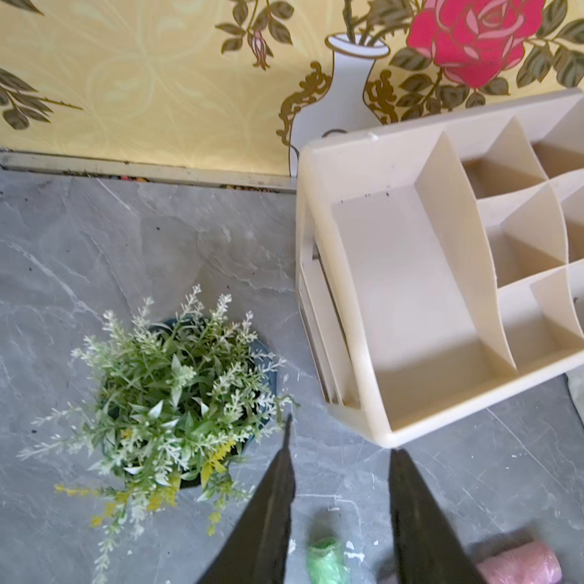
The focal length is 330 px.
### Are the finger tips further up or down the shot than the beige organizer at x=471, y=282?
Down.

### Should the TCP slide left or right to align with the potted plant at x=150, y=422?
Left.

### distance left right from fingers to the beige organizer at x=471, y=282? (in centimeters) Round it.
Right: 9 cm.

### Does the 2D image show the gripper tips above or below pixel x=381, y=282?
Below.

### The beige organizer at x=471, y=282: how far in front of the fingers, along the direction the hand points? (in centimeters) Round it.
12 cm.

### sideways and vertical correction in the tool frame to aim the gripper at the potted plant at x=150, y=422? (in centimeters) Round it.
Left: 12 cm; down: 9 cm.

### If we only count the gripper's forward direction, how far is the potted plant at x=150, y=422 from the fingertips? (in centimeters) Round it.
9 cm.

